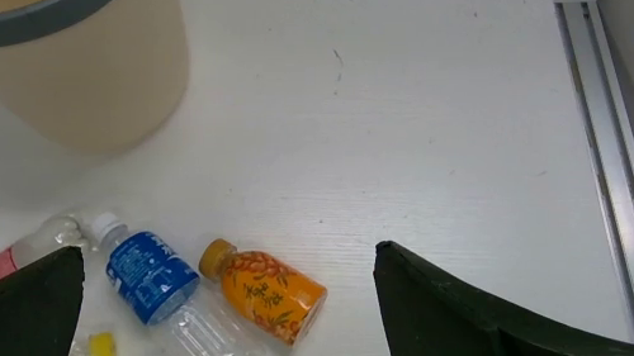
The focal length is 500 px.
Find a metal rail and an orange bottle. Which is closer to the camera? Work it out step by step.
Metal rail: pixel (600, 110), depth ≈ 54.5 cm
Orange bottle: pixel (263, 290), depth ≈ 44.1 cm
Depths: 44.1 < 54.5
Closer to the camera: orange bottle
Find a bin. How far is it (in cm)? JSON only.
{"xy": [91, 72], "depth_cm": 41.6}
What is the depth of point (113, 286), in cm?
51.0
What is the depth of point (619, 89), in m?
0.558
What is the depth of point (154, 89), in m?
0.495
